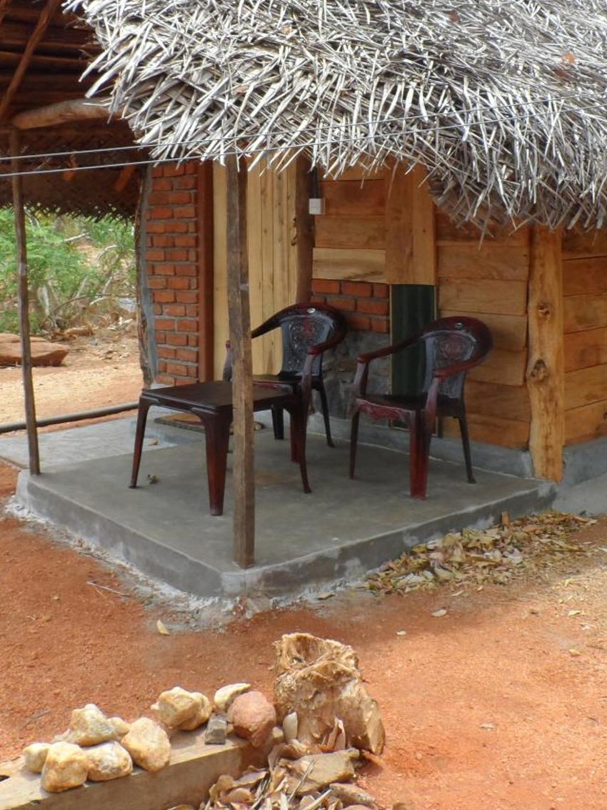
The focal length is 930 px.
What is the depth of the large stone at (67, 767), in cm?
257.4
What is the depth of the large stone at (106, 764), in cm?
261.3
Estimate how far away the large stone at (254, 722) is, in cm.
290.4
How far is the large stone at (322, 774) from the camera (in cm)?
283.6
